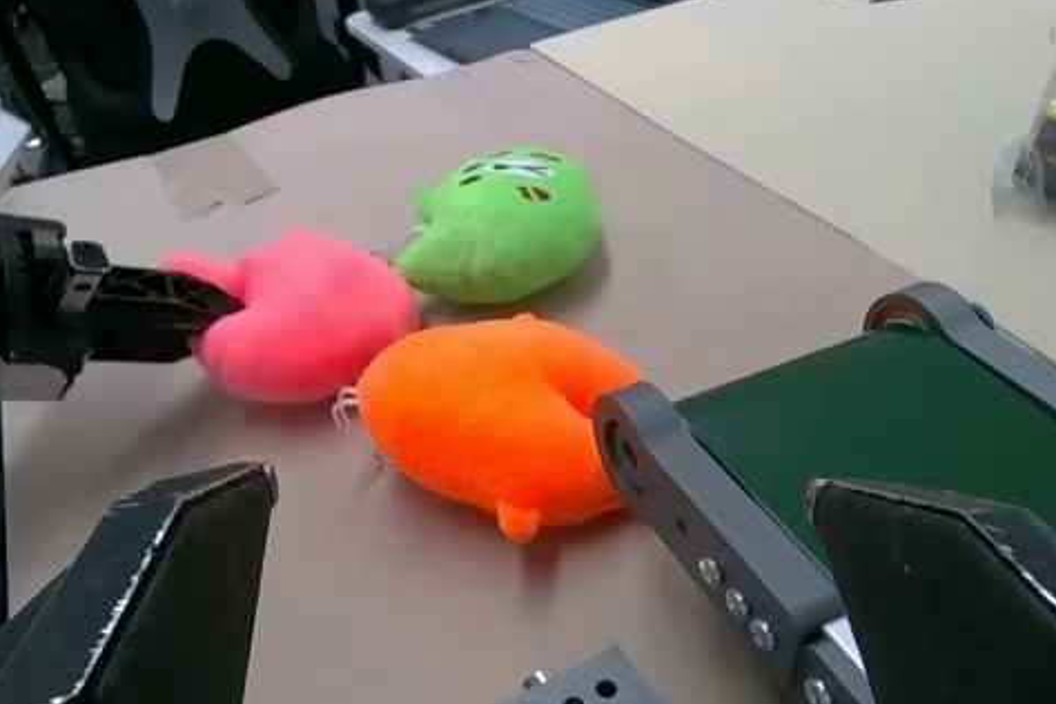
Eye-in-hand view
Question: Ignore everything else; how wide is the lime-green plush located at 511,219?
(A) 0.101 m
(B) 0.192 m
Answer: A

Question: What is the Euclidean distance between the lime-green plush located at 511,219 and the toy located at 328,304?
(A) 0.296 m
(B) 0.167 m
(C) 0.094 m
(D) 0.526 m
Answer: C

